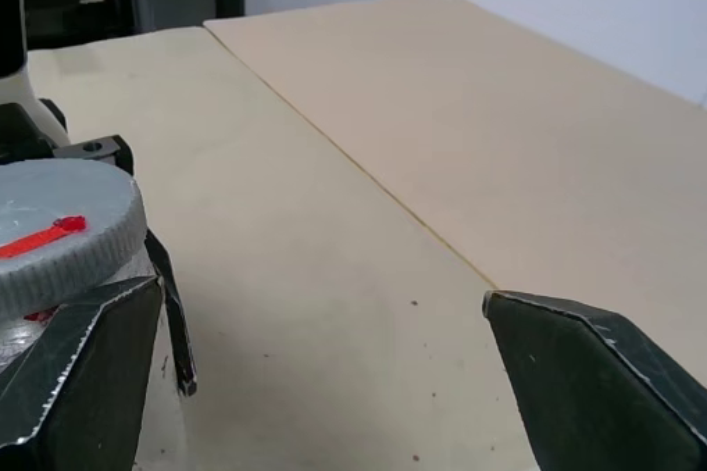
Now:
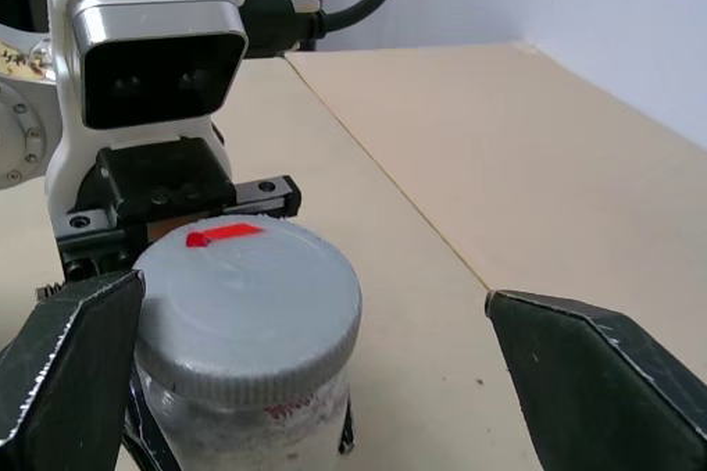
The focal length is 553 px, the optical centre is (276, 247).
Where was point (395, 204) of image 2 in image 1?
[322, 152]
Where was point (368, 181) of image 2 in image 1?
[295, 134]
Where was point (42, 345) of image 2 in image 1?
on the gripper
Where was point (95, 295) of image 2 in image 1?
on the gripper
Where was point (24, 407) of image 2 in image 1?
on the gripper
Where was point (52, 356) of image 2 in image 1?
on the gripper
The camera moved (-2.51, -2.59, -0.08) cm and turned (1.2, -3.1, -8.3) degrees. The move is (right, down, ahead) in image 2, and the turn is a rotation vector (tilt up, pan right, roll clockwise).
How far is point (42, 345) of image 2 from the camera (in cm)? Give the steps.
Same point in image 1: it moves with the camera, so can't triangulate
Depth by eye ≈ 6.7 cm
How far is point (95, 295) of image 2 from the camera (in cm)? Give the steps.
Same point in image 1: it moves with the camera, so can't triangulate
Depth by eye ≈ 7.8 cm
